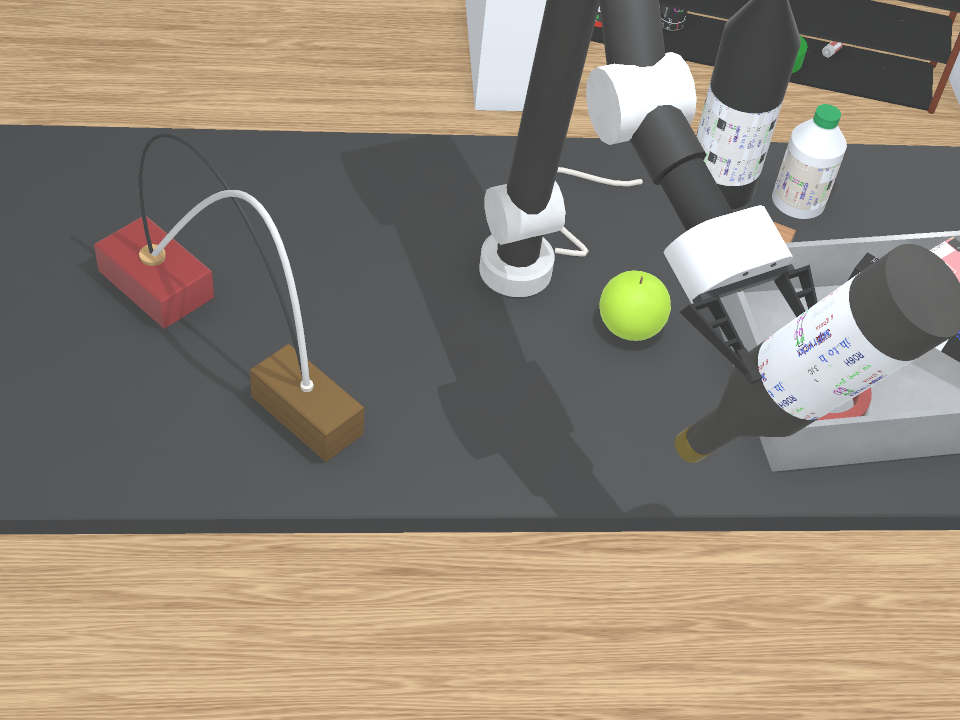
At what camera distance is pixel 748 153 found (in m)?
1.756

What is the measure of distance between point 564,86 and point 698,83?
201.8 centimetres

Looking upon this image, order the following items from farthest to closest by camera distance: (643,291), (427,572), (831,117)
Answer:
(427,572)
(831,117)
(643,291)

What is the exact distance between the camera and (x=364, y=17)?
3.450 m

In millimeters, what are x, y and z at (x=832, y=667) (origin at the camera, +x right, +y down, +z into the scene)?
(583, 509, 2442)

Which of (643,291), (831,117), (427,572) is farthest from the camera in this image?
(427,572)

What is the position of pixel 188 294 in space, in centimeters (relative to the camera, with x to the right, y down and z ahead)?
(-32.0, -7.2, 162.0)

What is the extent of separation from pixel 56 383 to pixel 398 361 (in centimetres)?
36.5

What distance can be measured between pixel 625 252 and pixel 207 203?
0.518 metres

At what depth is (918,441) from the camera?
1575 millimetres

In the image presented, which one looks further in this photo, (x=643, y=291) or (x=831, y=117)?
(x=831, y=117)

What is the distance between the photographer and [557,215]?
1.631 m

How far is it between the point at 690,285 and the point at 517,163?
0.434 metres

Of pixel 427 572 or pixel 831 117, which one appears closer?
pixel 831 117

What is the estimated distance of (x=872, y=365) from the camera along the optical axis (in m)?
1.088

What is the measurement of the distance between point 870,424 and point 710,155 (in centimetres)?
41.5

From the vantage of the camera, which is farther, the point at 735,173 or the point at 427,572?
the point at 427,572

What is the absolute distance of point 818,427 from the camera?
4.987 feet

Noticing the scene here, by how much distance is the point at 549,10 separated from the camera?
4.568 feet

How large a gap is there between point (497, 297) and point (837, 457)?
1.380 ft

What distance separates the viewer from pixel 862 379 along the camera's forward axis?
110.6cm

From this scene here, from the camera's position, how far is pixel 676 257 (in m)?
1.184

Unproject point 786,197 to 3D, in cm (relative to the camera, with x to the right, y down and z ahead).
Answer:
(37.6, -20.0, 181.3)
